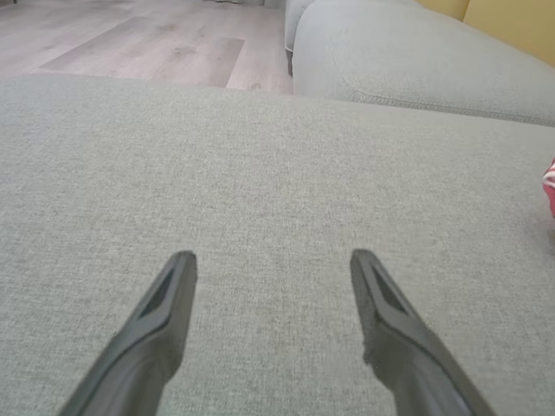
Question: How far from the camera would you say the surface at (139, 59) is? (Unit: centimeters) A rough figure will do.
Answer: Estimated at 176 centimeters.

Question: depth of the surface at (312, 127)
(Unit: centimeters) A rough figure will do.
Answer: Estimated at 34 centimeters.

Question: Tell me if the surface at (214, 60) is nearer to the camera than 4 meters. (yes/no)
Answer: yes

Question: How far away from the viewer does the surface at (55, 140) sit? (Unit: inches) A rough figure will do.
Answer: The depth is 11 inches.

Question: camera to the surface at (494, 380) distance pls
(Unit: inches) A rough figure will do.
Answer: About 6 inches from the camera.

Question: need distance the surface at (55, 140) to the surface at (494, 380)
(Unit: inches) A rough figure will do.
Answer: Just about 12 inches.

